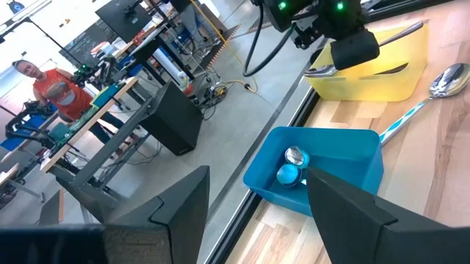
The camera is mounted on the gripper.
**When a scanner sweeps this picture from top to bottom, does it reach the spoon near (449,83) later than the light-blue handle near (393,128)?
(A) no
(B) yes**
A

**Which way does the blue bin near (343,150) travel if it's shoved outward, away from the photo's middle, right or left?
(A) left
(B) right**
B

**Reading the camera's view from left to right, is the gripper reached after the light-blue handle near (393,128)?
(A) no
(B) yes**
A

